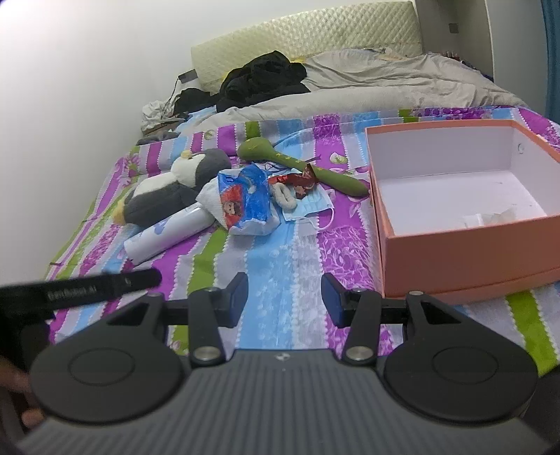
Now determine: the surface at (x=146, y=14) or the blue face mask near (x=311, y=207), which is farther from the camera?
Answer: surface at (x=146, y=14)
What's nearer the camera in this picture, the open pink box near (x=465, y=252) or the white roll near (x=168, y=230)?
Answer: open pink box
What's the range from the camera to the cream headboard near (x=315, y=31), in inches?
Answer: 61.9
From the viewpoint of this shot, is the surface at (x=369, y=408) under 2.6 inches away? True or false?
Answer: true
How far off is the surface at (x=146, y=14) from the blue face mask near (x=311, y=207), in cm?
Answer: 240.2
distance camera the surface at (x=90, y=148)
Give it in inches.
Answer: 50.0
